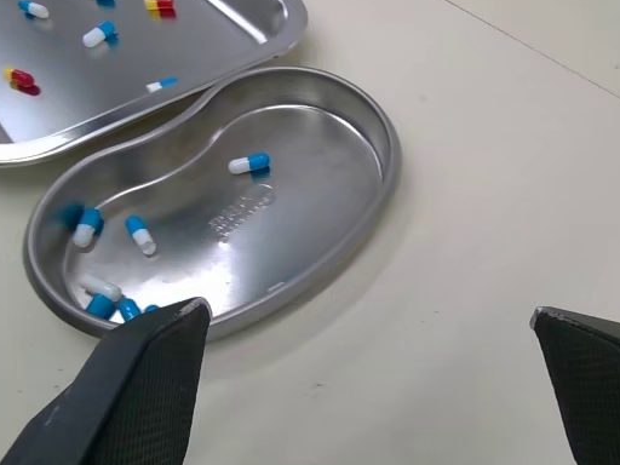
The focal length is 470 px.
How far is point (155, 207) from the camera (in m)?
0.227
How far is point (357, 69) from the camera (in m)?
0.287
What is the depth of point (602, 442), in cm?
7.8
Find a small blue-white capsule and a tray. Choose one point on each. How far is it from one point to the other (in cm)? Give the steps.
Small blue-white capsule: at (90, 222), depth ≈ 21.3 cm
Tray: at (246, 240), depth ≈ 22.4 cm
Difference across the image ≈ 7.0 cm
Depth difference = 22.4 − 21.3 = 1.1 cm
Straight-line distance = √(difference across the image² + depth difference²) = √(7.0² + 1.1²) = 7.1 cm
